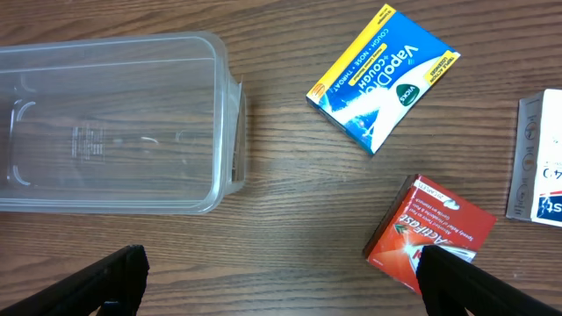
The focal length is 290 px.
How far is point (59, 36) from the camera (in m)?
0.35
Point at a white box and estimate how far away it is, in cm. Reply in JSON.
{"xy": [540, 162], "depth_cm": 22.0}
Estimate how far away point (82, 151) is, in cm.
32.9
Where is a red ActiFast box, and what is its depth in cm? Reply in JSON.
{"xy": [431, 233], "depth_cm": 23.1}
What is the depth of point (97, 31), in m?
0.34
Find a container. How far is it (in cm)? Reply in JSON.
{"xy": [104, 123], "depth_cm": 32.7}
